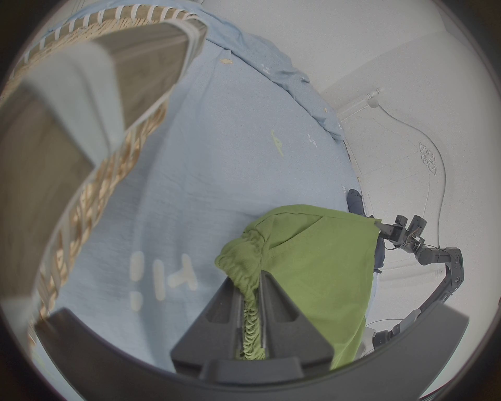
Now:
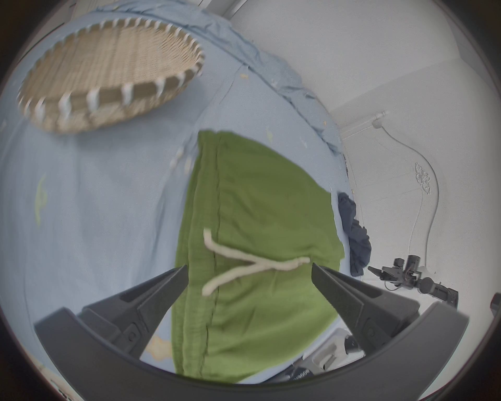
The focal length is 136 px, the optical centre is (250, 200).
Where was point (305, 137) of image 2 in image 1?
[312, 133]
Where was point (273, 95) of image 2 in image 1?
[268, 84]
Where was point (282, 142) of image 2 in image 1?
[295, 151]
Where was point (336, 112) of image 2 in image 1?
[326, 93]
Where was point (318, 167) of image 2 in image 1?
[331, 169]
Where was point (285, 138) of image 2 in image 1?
[297, 143]
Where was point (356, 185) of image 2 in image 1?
[360, 172]
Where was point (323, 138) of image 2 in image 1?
[325, 128]
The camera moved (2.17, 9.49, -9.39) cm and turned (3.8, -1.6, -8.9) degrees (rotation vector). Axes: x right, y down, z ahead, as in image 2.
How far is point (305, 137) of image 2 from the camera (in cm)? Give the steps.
Same point in image 1: (312, 133)
Lens distortion: too large to triangulate
Depth ≈ 49.3 cm
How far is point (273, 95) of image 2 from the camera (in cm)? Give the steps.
Same point in image 1: (268, 84)
Lens distortion: too large to triangulate
Depth ≈ 42.6 cm
